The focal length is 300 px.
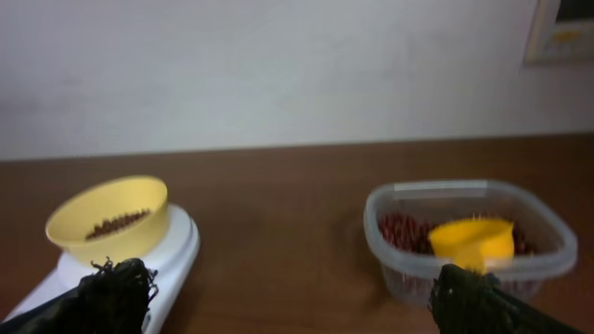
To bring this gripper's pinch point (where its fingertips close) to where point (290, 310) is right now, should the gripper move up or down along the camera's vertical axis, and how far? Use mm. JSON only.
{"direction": "down", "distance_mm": 103}

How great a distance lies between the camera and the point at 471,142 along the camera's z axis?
1.855 feet

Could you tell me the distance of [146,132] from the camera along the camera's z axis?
2.181 feet

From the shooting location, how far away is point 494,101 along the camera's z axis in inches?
21.85

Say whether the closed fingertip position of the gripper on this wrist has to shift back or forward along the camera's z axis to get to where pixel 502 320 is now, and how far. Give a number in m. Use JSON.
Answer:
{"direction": "back", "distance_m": 0.029}

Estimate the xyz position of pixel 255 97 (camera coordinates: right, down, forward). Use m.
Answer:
(-0.077, -0.137, 0.601)

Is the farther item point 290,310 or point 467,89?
point 467,89

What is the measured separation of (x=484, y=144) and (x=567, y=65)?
7.17 inches

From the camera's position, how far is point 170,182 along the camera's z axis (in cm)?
54.8

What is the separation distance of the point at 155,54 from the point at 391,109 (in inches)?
18.49

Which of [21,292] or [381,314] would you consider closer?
[381,314]

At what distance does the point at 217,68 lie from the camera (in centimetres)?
58.1

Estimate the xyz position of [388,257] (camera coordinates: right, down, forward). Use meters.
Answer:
(0.076, 0.074, 0.243)

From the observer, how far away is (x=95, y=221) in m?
0.367

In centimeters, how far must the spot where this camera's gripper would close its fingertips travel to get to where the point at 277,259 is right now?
26.5

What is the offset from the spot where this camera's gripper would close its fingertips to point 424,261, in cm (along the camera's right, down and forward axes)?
(10.1, 3.8, 13.6)

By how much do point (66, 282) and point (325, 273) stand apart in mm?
268

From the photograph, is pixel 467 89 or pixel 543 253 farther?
pixel 467 89

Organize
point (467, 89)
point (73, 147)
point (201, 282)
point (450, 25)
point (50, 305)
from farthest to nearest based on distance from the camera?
point (73, 147) > point (467, 89) > point (450, 25) > point (201, 282) > point (50, 305)

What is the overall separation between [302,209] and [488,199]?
0.228m

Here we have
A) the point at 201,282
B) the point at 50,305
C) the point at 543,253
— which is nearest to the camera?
the point at 50,305

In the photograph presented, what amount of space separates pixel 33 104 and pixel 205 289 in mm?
646

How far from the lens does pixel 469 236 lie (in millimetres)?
281

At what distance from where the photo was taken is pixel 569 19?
0.475 m

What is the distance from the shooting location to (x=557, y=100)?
21.31 inches

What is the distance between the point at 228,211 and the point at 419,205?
0.262 m

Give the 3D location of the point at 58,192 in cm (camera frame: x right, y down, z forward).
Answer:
(-44.1, 4.9, 55.8)
